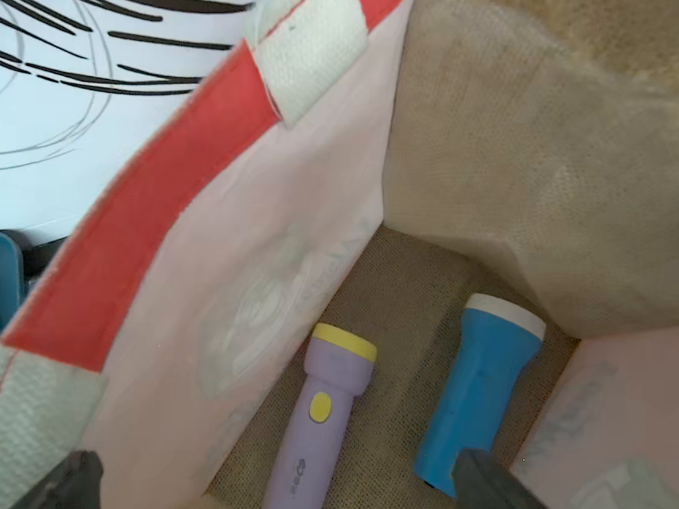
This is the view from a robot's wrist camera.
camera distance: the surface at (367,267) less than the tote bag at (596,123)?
no

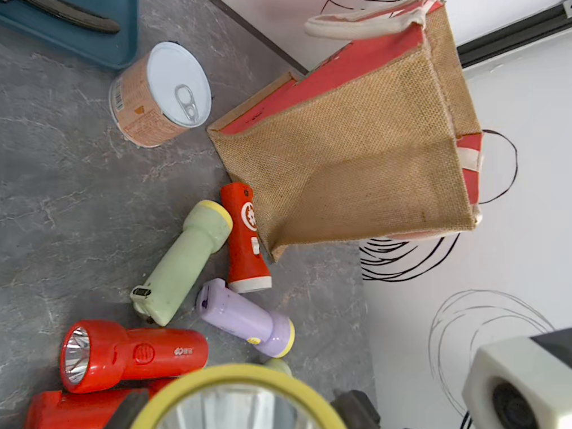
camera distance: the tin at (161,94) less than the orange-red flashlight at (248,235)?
yes

